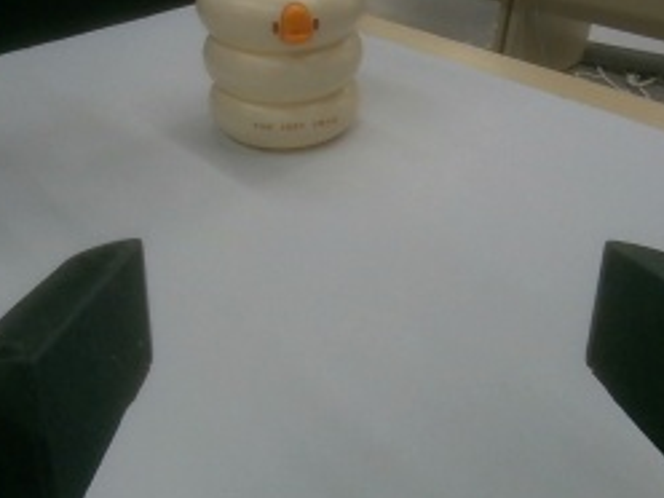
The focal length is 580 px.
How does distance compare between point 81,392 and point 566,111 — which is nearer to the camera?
point 81,392

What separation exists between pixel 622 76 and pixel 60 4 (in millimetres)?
2084

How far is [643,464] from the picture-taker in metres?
0.208

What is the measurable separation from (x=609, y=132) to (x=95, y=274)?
397mm

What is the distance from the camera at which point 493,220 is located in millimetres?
321

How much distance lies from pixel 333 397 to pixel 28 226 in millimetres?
198

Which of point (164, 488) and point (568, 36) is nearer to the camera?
point (164, 488)

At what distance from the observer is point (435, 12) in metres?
2.372

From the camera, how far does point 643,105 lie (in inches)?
18.75

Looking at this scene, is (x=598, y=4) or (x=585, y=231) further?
(x=598, y=4)

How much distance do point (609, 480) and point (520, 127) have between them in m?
0.264

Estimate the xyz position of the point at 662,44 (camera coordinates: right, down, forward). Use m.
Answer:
(1.236, -0.768, 2.177)

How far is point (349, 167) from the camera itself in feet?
1.189

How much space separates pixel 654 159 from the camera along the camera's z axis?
0.374m

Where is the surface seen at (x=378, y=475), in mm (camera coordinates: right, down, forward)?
(16, 79, 205)

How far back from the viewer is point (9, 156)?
1.207ft

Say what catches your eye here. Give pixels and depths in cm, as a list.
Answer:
- orange beak-like badge (293, 25): 31.6 cm

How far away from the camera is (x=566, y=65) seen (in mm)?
2142
